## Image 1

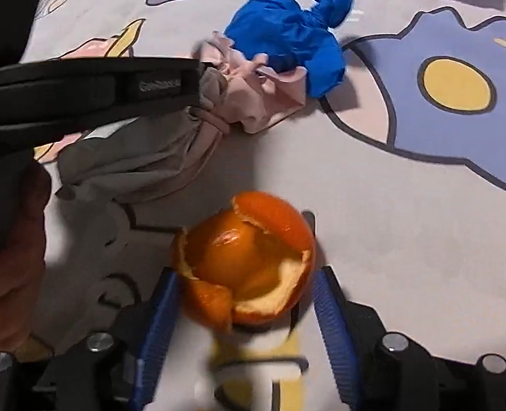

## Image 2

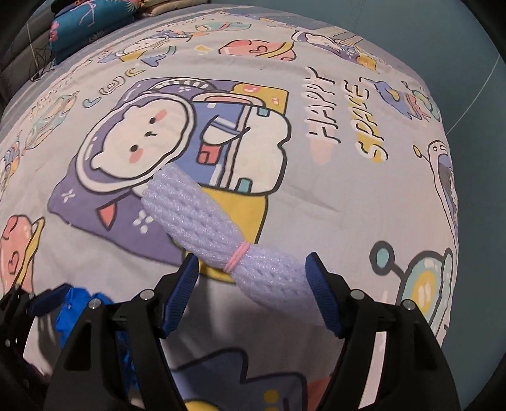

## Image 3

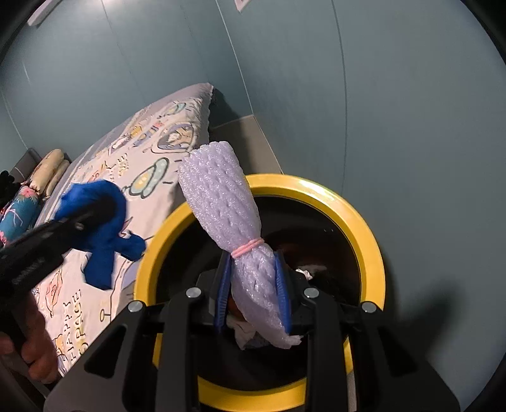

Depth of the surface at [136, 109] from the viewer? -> Approximately 53.3 inches.
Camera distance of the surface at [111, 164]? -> Roughly 26.4 inches.
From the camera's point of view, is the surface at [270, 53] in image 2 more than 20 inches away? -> No
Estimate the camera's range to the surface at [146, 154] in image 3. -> Its depth is about 23.0 inches.
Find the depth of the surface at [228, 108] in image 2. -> The surface at [228, 108] in image 2 sits about 8.0 inches away.
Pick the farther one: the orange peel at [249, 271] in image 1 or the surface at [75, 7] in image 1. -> The surface at [75, 7] in image 1 lies farther out.
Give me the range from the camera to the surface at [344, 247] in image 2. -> Approximately 5.6 inches.
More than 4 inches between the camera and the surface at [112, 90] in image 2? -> Yes
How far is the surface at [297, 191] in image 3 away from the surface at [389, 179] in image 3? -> Somewhere around 4.6 inches.
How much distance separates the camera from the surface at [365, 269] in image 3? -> About 5.9 inches.
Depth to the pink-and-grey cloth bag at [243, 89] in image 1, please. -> Estimated at 6.4 inches.
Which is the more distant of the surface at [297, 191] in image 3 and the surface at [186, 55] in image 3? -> I think the surface at [186, 55] in image 3.
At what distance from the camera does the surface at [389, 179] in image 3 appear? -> Close to 7.4 inches.
